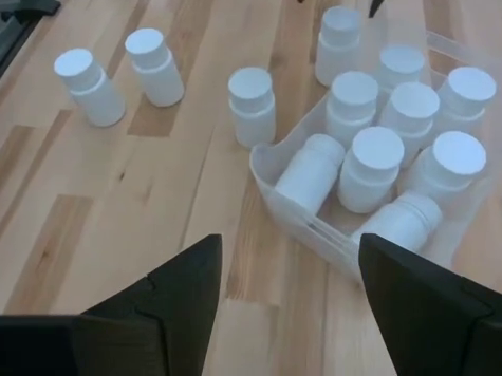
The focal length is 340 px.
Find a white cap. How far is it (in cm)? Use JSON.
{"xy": [78, 69], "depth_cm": 30.3}
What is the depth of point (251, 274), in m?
0.277
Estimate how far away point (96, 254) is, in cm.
29.3
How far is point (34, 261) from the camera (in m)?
0.293
